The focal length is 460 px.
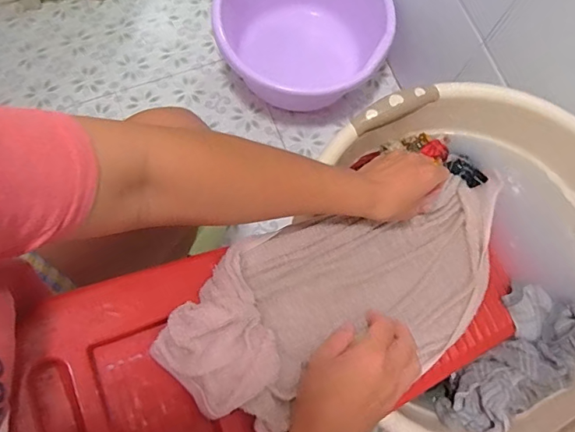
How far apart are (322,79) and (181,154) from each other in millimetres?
887

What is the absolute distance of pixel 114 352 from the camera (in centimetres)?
36.1

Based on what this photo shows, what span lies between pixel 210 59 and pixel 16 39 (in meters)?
0.458

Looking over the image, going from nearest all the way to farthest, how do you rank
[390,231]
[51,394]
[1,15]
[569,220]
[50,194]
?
[50,194] → [51,394] → [390,231] → [569,220] → [1,15]

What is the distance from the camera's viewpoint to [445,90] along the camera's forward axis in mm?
562

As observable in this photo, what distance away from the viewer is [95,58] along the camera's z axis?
1.040m

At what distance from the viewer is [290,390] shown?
376mm

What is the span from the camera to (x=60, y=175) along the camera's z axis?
0.847 feet

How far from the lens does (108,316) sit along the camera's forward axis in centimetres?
35.9

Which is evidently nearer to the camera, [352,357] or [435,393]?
[352,357]

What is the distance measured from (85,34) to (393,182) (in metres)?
0.907

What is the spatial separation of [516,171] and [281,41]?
64.7cm

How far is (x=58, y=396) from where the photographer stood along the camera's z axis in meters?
0.337

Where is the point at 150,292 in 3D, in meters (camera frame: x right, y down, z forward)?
(-0.113, 0.063, 0.378)

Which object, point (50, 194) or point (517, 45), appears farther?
point (517, 45)

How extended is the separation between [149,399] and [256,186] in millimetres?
187

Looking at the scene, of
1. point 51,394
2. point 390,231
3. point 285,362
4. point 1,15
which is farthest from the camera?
point 1,15

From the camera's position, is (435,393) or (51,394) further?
(435,393)

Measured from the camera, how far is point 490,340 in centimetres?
52.4

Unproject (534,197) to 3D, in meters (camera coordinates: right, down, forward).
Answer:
(0.324, -0.024, 0.604)

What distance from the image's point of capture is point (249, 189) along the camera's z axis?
354mm

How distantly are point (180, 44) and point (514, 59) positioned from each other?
0.796 metres

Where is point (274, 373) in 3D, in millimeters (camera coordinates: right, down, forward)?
(-10, 124, 362)
